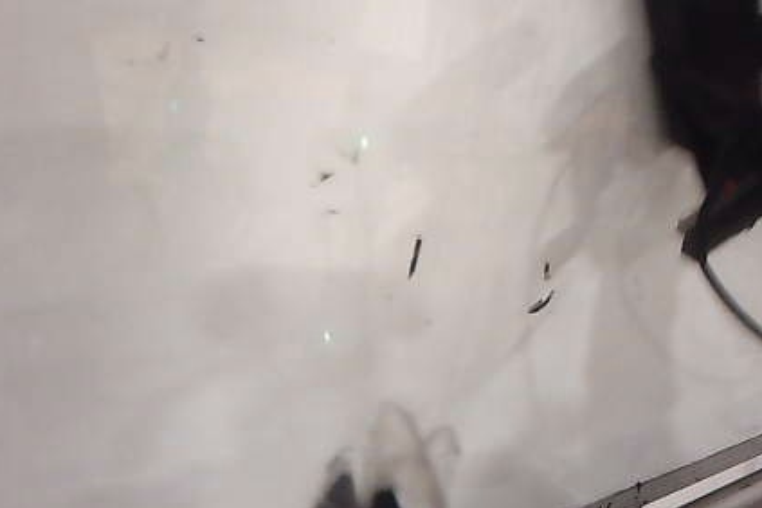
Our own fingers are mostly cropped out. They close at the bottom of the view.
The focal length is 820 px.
Q1. How far sideways must you move the gripper to be aligned with the whiteboard located at <208, 11> (mm)? Answer in JSON. Positive means left.
A1. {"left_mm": 67}

Q2. How far in front of the end effector tip, along its axis, is the whiteboard located at <208, 11> (mm)? Answer in JSON.
A2. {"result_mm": 195}

